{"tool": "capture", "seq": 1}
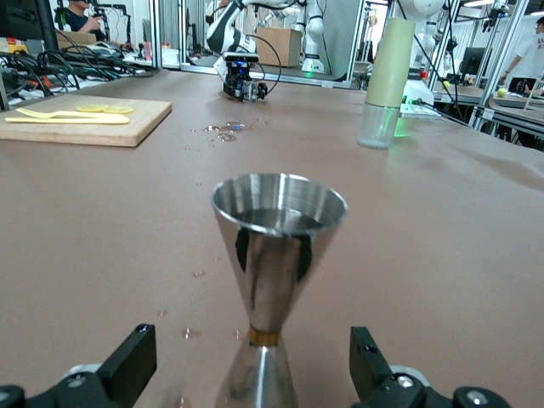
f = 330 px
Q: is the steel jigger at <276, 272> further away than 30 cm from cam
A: no
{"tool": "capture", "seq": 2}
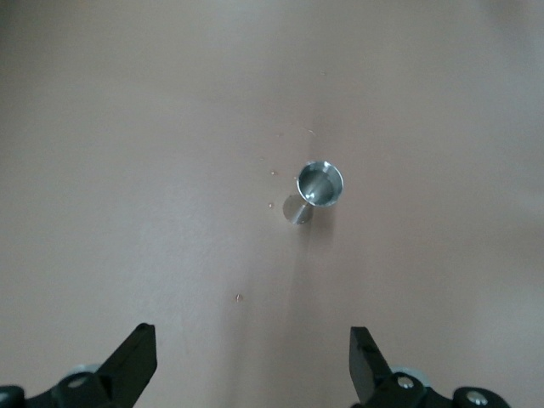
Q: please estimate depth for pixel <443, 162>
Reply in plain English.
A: Its depth is about 49.6 cm.
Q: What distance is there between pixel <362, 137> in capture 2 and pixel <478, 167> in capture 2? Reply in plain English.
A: Roughly 18.8 cm in a straight line.
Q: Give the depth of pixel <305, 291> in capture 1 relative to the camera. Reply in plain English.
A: Somewhere near 24.8 cm.
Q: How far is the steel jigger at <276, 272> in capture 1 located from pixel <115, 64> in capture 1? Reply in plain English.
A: That's roughly 161.8 cm.
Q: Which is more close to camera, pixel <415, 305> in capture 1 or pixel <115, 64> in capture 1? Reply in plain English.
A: Looks like pixel <415, 305> in capture 1.
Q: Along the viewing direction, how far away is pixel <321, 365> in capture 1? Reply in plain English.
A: About 18.9 cm from the camera.
